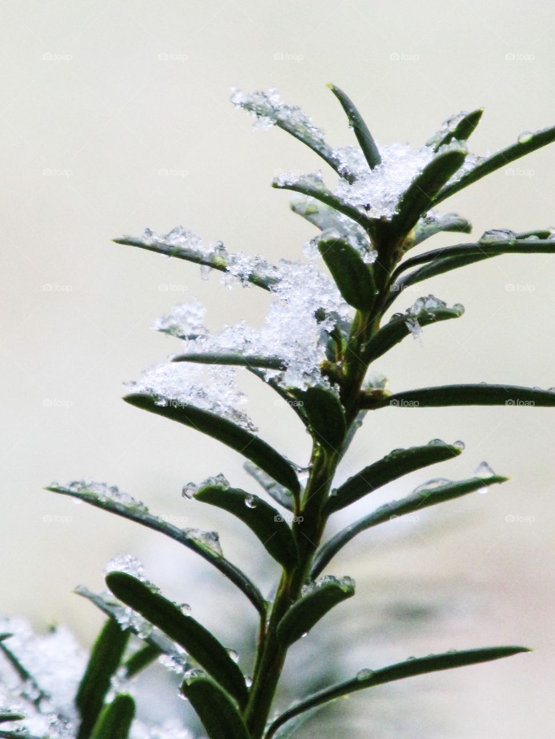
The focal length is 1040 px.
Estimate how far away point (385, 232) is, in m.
0.097
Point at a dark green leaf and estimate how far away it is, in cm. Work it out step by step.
Location: (176, 536)
Opposite edges: (52, 485), (265, 602)
Size in the image = √((265 - 52)² + (602 - 485)²) = 243 px
Actual size ≈ 2.2 cm
Distance from the camera = focal length × actual size / size in the image = 1040 × 2.2 / 243 = 9.4 cm
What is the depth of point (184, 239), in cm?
9.9
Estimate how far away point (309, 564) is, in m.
0.097
